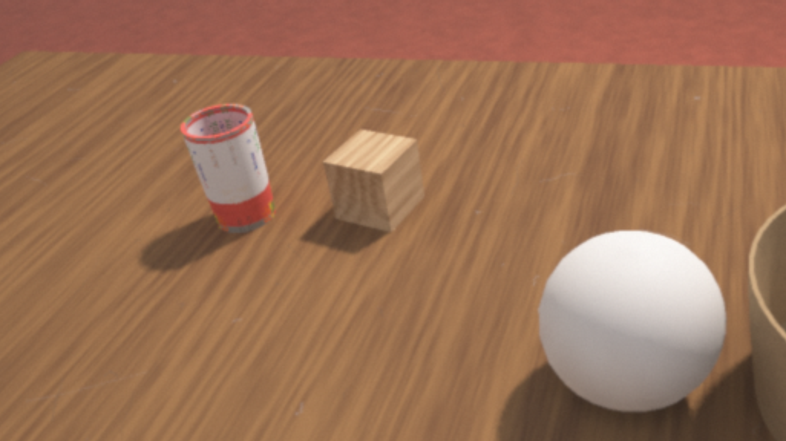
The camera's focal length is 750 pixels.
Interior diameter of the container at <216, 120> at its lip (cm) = 3.3 centimeters
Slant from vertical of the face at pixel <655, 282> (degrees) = 65 deg
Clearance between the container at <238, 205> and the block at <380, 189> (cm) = 3.6 centimeters
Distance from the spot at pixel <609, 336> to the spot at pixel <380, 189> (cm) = 17.0 centimeters
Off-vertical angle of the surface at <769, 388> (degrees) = 12 deg
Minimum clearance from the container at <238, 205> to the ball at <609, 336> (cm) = 18.2 centimeters
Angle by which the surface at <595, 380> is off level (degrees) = 89 deg
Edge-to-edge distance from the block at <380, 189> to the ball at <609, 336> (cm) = 12.0 centimeters
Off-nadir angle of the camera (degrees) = 56 deg
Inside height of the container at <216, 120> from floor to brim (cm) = 5.7 centimeters
